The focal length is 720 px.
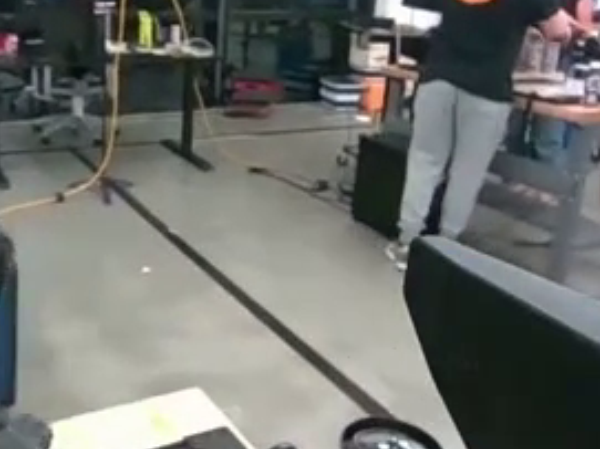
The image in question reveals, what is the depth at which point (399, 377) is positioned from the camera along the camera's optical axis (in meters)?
2.713

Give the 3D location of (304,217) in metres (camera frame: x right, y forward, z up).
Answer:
(0.009, 4.110, 0.041)

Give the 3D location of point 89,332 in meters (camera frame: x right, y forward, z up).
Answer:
(-0.802, 2.719, -0.420)

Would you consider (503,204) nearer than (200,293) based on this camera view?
No

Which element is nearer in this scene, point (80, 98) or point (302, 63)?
point (80, 98)

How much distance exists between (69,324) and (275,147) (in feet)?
9.293

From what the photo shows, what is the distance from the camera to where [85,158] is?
4.733m

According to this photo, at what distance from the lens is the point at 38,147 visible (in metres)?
4.840

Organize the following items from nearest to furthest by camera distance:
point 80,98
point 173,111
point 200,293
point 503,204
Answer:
point 200,293, point 503,204, point 80,98, point 173,111

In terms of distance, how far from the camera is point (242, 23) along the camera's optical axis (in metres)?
5.582

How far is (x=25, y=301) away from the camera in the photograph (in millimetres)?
2869

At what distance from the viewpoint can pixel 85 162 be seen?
15.211 ft

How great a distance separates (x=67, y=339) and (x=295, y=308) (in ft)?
3.123

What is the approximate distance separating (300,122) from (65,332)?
360.6cm

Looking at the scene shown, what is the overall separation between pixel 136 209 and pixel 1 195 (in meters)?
0.797

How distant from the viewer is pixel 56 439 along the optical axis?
0.857m

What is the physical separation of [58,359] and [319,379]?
3.026 feet

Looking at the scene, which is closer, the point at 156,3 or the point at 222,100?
the point at 156,3

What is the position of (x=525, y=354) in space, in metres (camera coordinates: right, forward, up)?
(0.024, 0.089, -0.014)

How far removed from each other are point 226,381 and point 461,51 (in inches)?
66.87

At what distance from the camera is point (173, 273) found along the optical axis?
10.773 feet

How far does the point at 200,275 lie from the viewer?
10.799ft

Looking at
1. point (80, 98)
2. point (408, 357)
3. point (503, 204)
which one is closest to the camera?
point (408, 357)
